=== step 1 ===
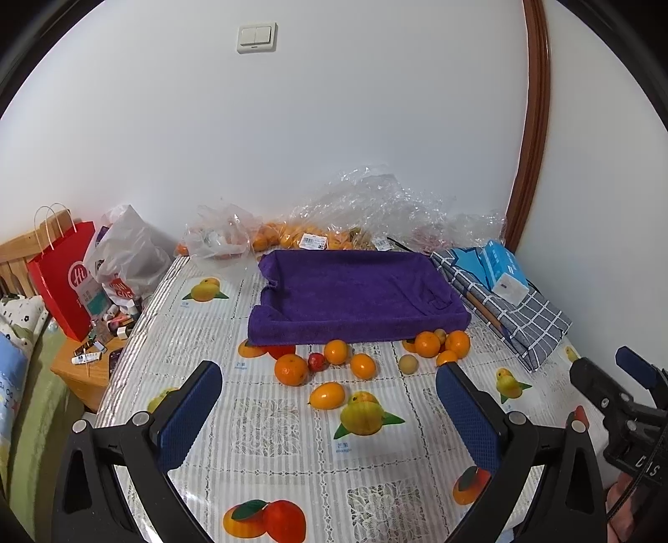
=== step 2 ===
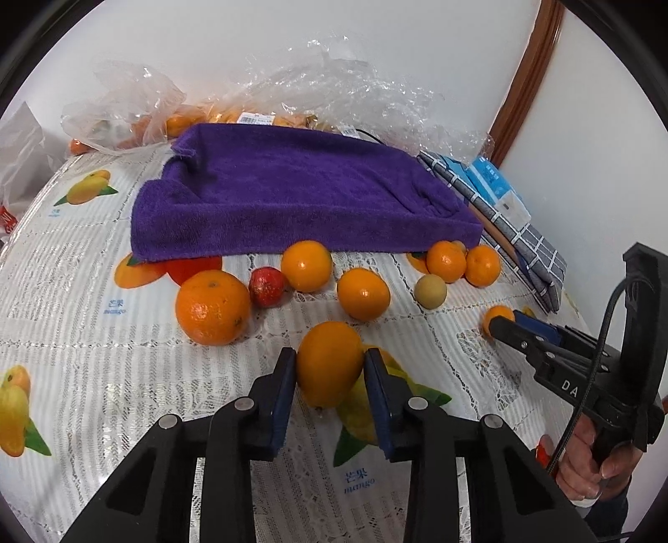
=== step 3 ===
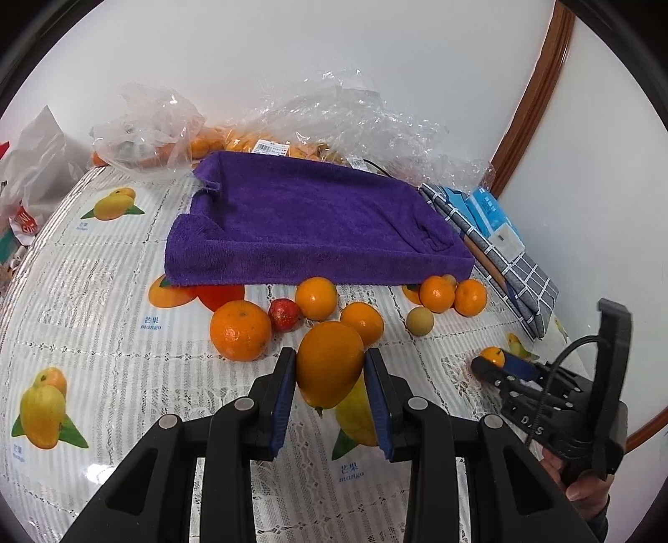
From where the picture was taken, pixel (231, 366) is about 16 centimetres away.
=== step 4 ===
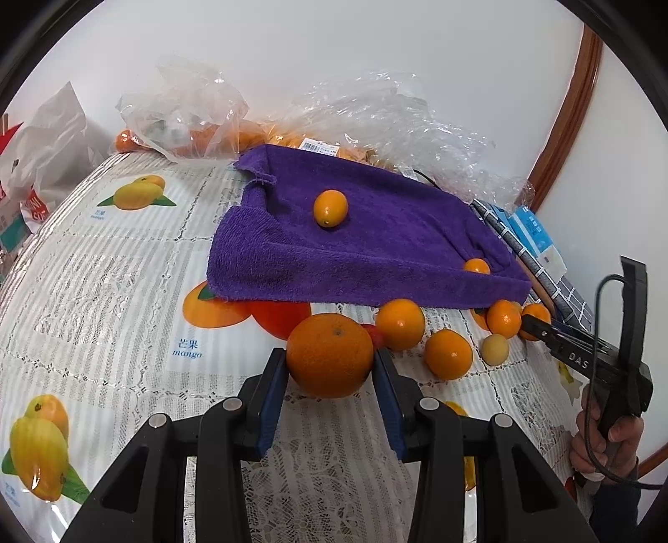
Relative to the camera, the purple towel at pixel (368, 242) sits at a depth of 24 centimetres.
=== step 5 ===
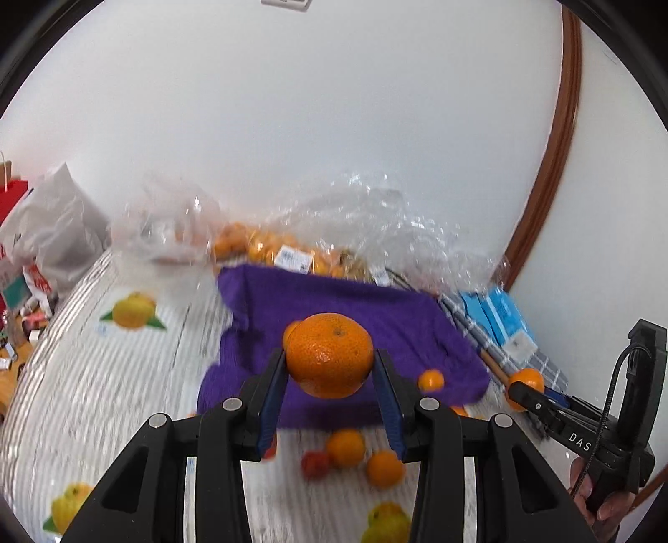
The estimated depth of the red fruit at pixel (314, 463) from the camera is 17 centimetres.
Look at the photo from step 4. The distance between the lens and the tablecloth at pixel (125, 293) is 13 centimetres.
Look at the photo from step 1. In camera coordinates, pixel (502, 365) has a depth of 35 centimetres.
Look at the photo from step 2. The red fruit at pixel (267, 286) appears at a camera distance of 14 centimetres.
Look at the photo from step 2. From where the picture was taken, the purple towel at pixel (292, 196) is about 24 centimetres away.
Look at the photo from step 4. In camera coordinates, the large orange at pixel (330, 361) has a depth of 10 centimetres.
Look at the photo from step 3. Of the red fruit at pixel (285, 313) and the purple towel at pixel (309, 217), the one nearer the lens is the red fruit.
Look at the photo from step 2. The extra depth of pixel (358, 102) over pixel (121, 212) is 22 centimetres.
